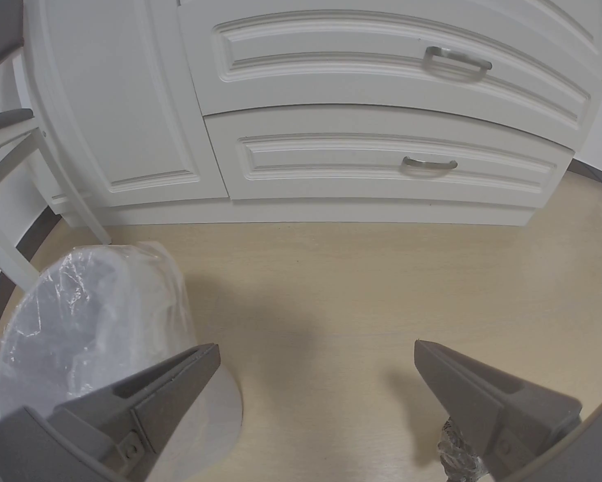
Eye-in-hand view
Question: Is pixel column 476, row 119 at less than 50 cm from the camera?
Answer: yes

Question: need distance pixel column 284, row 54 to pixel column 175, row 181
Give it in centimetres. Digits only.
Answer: 33.9

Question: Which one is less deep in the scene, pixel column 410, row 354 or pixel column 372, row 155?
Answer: pixel column 410, row 354

